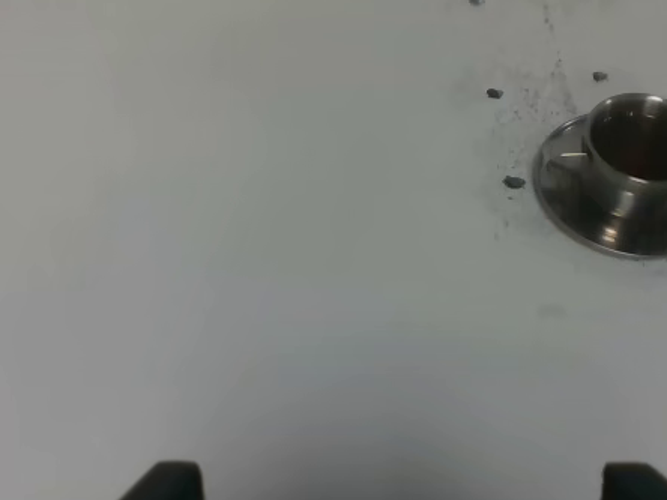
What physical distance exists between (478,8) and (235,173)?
192mm

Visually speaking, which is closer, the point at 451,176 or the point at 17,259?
the point at 17,259

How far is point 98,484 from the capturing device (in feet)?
1.170

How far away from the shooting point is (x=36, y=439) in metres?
0.368

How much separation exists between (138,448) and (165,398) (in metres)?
0.024

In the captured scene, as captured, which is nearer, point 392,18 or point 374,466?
point 374,466

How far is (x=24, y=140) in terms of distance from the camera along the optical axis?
469 millimetres

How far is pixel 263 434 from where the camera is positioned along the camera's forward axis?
0.371 metres

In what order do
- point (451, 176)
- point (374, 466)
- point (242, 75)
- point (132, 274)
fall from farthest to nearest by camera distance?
1. point (242, 75)
2. point (451, 176)
3. point (132, 274)
4. point (374, 466)

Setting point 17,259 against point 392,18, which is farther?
point 392,18

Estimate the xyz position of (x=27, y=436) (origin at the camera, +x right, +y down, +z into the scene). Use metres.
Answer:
(-0.121, 0.074, 0.369)

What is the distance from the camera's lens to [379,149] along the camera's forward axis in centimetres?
47.1

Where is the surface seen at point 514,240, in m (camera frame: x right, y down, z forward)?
(0.087, -0.004, 0.435)

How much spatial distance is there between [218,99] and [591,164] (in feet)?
0.647

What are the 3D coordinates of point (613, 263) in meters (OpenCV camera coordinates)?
(0.133, 0.006, 0.428)

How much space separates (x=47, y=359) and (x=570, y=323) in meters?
0.227

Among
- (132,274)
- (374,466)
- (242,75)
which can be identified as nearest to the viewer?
(374,466)

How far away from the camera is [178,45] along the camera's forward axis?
1.695ft

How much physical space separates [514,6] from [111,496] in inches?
14.26

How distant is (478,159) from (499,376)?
0.420 feet

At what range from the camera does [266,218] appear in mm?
441

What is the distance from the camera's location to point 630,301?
41.4cm

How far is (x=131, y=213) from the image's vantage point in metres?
0.441
